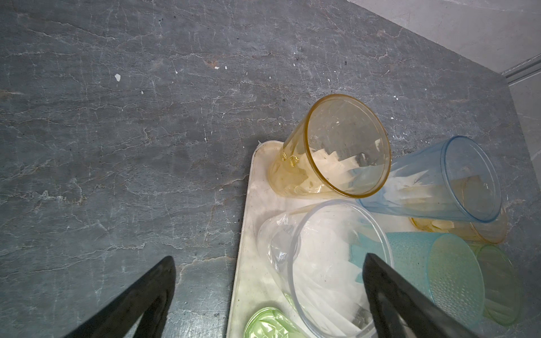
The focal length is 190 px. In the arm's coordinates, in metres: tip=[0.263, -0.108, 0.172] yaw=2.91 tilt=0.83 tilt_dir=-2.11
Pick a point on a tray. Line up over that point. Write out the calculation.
Tray: at (256, 290)
Spot straight below the gripper: (230, 244)
Error right in the picture ~ 0.035 m
Error up in the picture ~ -0.051 m
Picture right, in the arm's axes = (cos(yaw), sin(yaw)) = (cos(2.91), sin(2.91)) = (-0.973, 0.230)
Picture up, in the arm's axes = (-sin(yaw), cos(yaw)) = (-0.230, -0.973)
Move = error right * picture right + error up * picture up = 0.035 * (-0.973, 0.230) + (-0.051) * (-0.230, -0.973) = (-0.022, 0.058) m
Target = tip + move = (0.263, -0.108) + (-0.022, 0.058) = (0.241, -0.050) m
Distance to move = sqrt((-0.022)**2 + 0.058**2) = 0.062 m
Already lined up (within 0.02 m)? 0.062 >= 0.02, so no
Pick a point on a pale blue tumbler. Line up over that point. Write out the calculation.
Pale blue tumbler: at (442, 183)
Spot straight below the gripper: (230, 244)
Error right in the picture ~ 0.183 m
Error up in the picture ~ 0.055 m
Picture right, in the arm's axes = (cos(yaw), sin(yaw)) = (cos(2.91), sin(2.91)) = (-0.973, 0.230)
Picture up, in the arm's axes = (-sin(yaw), cos(yaw)) = (-0.230, -0.973)
Move = error right * picture right + error up * picture up = 0.183 * (-0.973, 0.230) + 0.055 * (-0.230, -0.973) = (-0.191, -0.011) m
Target = tip + move = (0.263, -0.108) + (-0.191, -0.011) = (0.072, -0.119) m
Distance to move = sqrt((-0.191)**2 + (-0.011)**2) = 0.191 m
Already lined up (within 0.02 m)? 0.191 >= 0.02, so no
